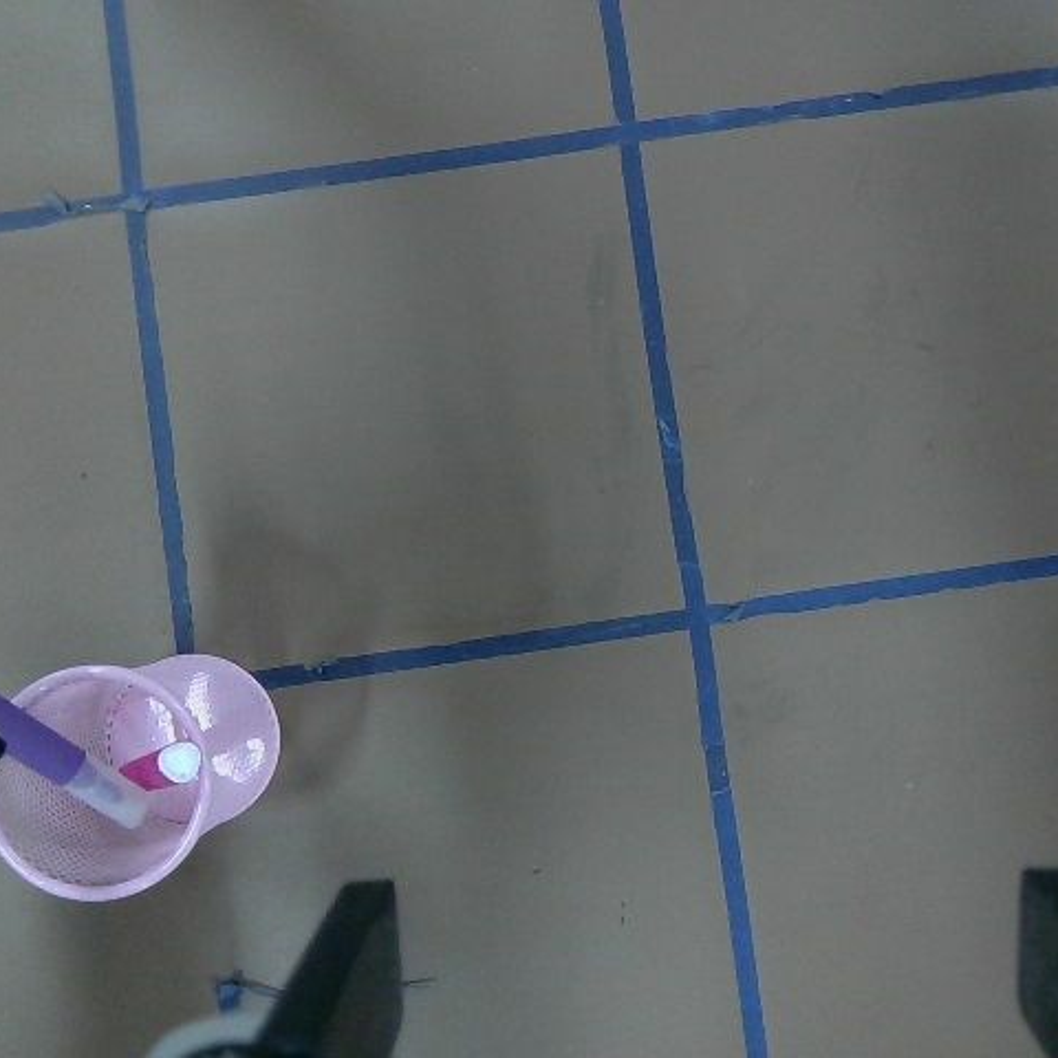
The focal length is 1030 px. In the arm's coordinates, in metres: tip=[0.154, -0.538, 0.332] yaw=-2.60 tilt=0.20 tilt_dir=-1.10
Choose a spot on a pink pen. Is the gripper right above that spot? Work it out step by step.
Pink pen: at (168, 765)
Spot straight below the gripper: (647, 712)
Offset right in the picture ~ -0.180 m
Offset up in the picture ~ -0.005 m
Picture right, in the arm's axes = (cos(yaw), sin(yaw)) = (cos(-2.60), sin(-2.60)) = (-0.857, -0.516)
Picture up, in the arm's axes = (-sin(yaw), cos(yaw)) = (0.516, -0.857)
Move = offset right * picture right + offset up * picture up = -0.180 * (-0.857, -0.516) + (-0.005) * (0.516, -0.857) = (0.152, 0.097) m
Target = tip + move = (0.154, -0.538) + (0.152, 0.097) = (0.306, -0.441) m
Length of the move = sqrt(0.152**2 + 0.097**2) = 0.180 m
Lined up (within 0.02 m)? 0.180 >= 0.02, so no
